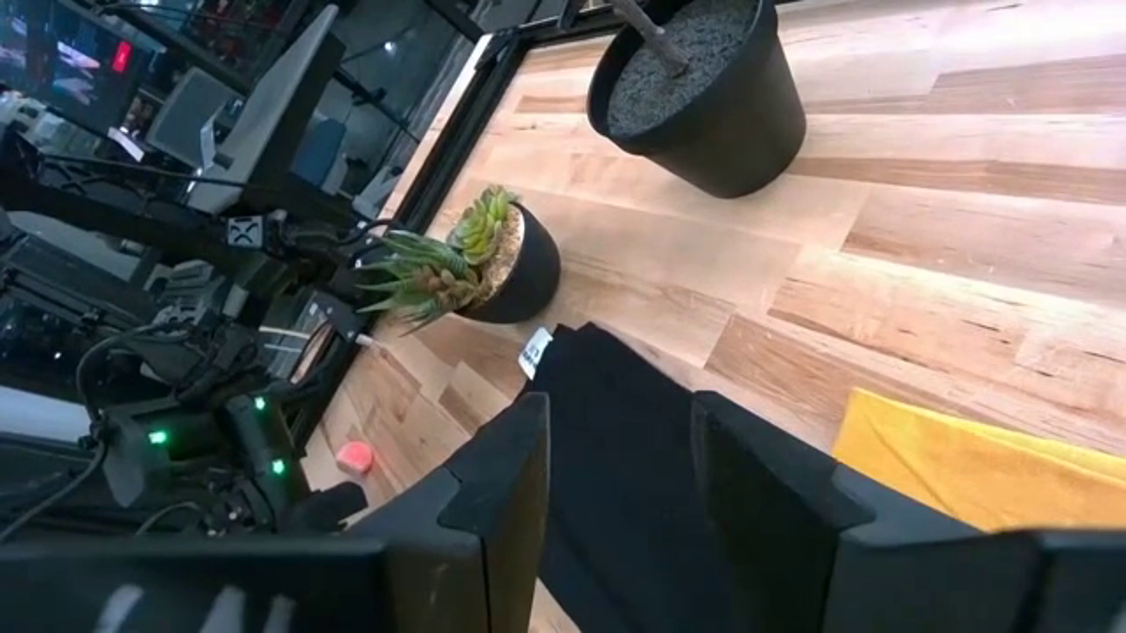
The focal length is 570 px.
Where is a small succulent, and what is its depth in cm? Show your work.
Location: (475, 238)
Endpoints: (465, 257), (504, 190)
Span in the image = √((504 − 465)² + (257 − 190)²) = 78 px
True span ≈ 6.1 cm
Distance from the camera = focal length × true span ÷ span in the image = 570 × 6.1 ÷ 78 = 44.6 cm
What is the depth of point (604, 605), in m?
0.308
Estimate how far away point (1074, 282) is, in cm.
23.5
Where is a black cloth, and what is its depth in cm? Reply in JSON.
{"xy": [636, 574], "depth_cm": 30.5}
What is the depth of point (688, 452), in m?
0.314
